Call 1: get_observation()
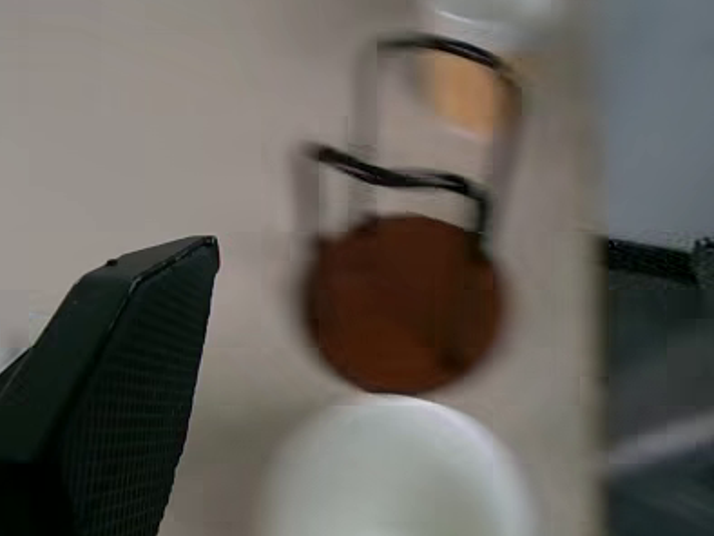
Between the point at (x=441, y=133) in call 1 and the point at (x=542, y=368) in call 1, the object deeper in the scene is the point at (x=441, y=133) in call 1.
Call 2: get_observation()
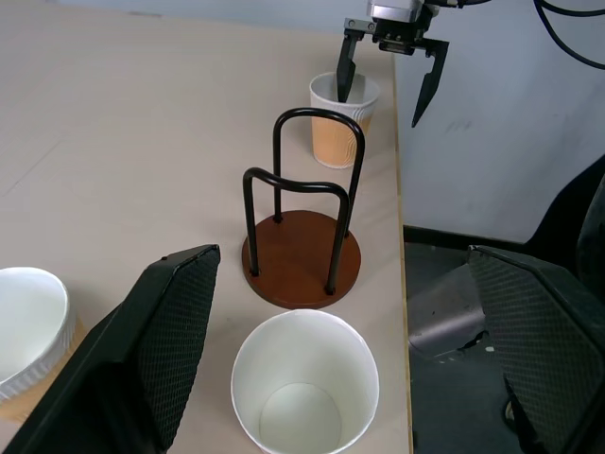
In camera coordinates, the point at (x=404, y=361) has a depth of 27.9cm.
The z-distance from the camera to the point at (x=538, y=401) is 7.4cm.
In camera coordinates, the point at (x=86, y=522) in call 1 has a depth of 6.6cm.
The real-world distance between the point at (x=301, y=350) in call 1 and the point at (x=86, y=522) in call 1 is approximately 26.8cm.
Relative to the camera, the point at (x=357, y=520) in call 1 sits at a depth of 25.9cm.
